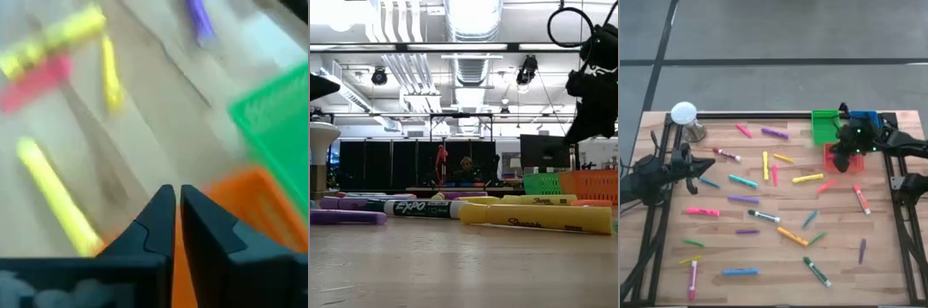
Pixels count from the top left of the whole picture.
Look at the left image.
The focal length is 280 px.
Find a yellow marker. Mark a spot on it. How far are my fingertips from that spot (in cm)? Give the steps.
Where the fingertips would meet: at (181, 199), depth: about 10.9 cm
Yellow marker: at (58, 198), depth: about 21.9 cm
Ahead = object depth - fingertip depth = 21.9 - 10.9 = 11.0 cm
Right of the fingertips: about -8.6 cm
Down from the fingertips: about 1.9 cm
Straight-line distance = sqrt(ahead^2 + right^2 + down^2) = sqrt(11.0^2 + (-8.6)^2 + 1.9^2) = 14.1 cm
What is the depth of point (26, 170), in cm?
25.2
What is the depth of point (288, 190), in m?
0.15
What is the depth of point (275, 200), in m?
0.16
